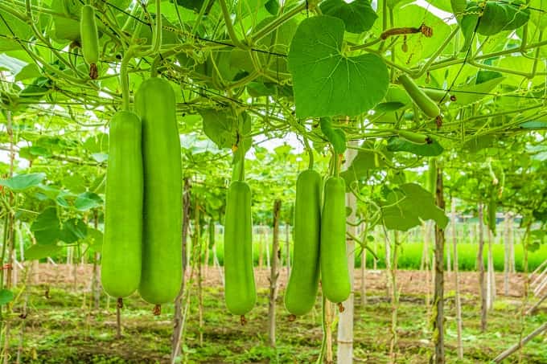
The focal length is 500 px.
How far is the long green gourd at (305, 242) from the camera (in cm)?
95.3
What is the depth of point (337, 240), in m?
0.94
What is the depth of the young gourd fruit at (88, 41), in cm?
65.4
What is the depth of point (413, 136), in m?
1.38
